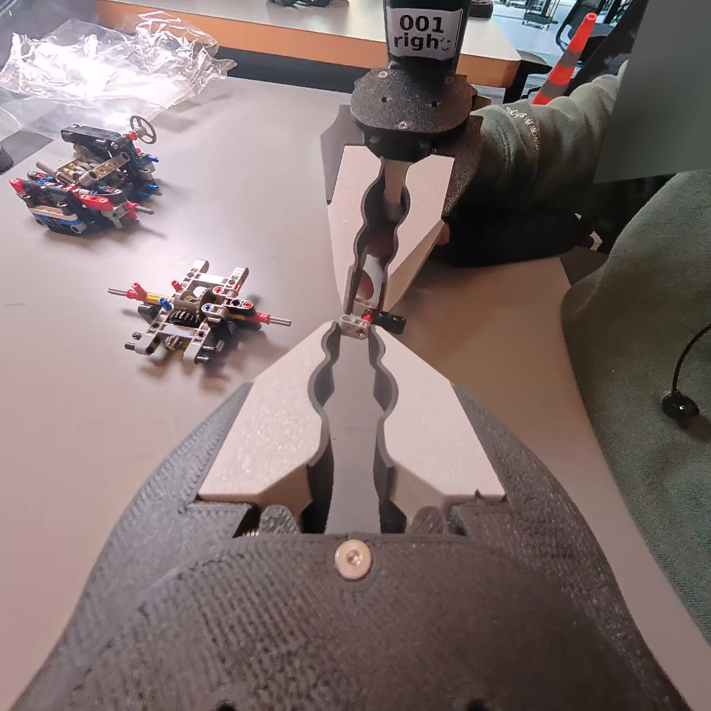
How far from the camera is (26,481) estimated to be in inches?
6.13

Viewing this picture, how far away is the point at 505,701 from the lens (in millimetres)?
37

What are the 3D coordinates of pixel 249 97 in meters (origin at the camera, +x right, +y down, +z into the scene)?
(-0.163, -0.396, 0.458)

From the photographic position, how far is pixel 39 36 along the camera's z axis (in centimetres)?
38.6

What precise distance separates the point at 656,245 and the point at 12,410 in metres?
0.41

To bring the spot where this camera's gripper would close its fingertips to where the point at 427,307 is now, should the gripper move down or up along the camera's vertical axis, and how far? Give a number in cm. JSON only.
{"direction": "up", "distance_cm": 2.6}

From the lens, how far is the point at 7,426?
0.17 m

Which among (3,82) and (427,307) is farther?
(3,82)

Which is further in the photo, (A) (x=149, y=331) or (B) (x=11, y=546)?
(A) (x=149, y=331)

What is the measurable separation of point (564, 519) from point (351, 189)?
17.9 centimetres

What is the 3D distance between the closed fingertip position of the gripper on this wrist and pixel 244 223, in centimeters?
20.8

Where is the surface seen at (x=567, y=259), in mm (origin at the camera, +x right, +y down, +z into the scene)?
(213, -97, 300)

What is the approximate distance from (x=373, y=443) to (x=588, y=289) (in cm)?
21.4

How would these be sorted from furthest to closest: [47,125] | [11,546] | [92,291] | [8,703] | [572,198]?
[47,125]
[572,198]
[92,291]
[11,546]
[8,703]

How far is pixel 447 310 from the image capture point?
0.815ft

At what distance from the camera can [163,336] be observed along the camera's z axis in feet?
0.64

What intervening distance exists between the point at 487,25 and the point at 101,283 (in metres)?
0.83

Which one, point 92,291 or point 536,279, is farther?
point 536,279

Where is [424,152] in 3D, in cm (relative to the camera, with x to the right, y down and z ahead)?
(4.2, -12.2, 17.9)

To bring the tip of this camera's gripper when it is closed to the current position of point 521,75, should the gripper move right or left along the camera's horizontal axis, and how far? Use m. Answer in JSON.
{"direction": "right", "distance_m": 0.460}

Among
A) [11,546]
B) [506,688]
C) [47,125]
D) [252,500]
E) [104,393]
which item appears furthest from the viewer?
[47,125]

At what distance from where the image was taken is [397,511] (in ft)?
0.53

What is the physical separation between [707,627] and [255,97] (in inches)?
27.36

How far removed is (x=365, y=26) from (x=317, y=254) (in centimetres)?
51.2

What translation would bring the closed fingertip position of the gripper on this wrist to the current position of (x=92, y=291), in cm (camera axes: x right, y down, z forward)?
(-20.2, -3.5, 7.6)

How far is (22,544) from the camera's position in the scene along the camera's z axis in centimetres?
14.2

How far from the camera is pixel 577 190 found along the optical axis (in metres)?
0.30
